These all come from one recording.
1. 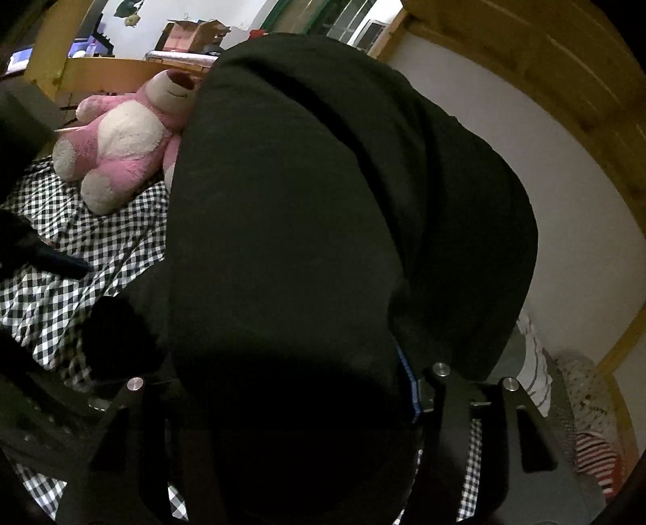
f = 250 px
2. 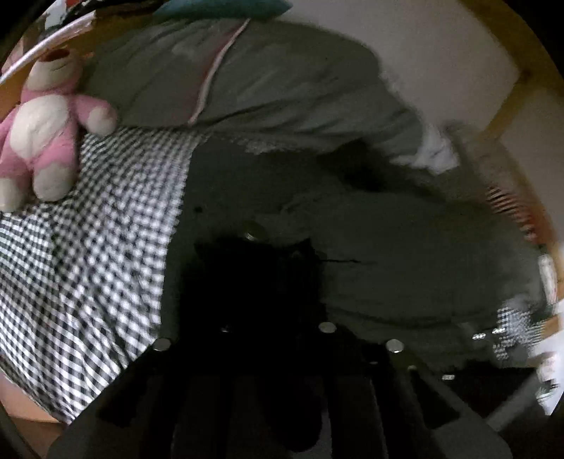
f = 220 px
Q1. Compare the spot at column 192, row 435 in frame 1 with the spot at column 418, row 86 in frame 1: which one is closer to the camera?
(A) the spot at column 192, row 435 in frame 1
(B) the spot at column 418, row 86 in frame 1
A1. A

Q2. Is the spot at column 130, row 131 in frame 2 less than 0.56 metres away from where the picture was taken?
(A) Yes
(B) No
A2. A

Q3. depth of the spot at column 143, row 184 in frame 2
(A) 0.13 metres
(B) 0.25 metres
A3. B

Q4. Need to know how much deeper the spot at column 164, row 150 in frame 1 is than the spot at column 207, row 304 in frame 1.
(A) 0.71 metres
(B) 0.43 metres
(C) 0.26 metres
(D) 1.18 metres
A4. C

